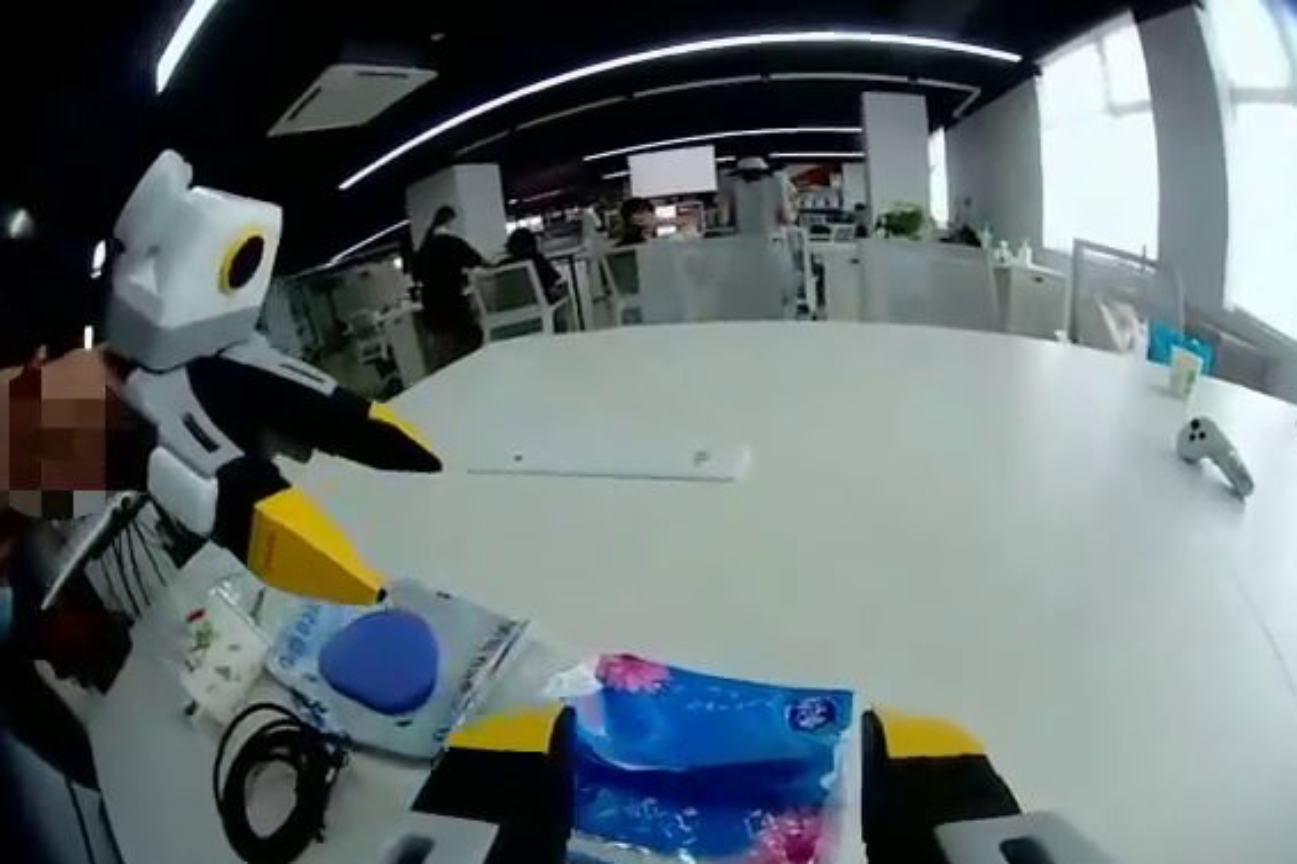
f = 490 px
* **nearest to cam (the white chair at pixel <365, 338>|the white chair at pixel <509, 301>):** the white chair at pixel <509, 301>
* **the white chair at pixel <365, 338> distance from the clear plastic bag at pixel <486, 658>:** 199 inches
